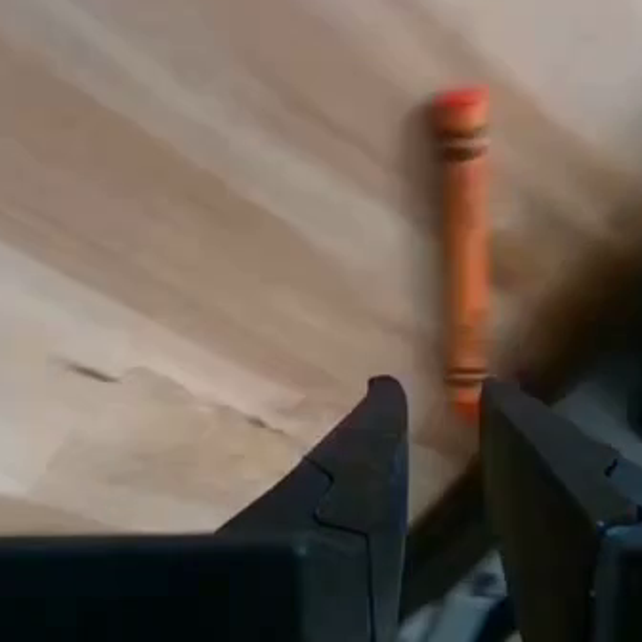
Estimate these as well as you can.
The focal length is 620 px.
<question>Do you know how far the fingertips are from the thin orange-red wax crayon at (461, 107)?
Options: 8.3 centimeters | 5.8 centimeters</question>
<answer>5.8 centimeters</answer>
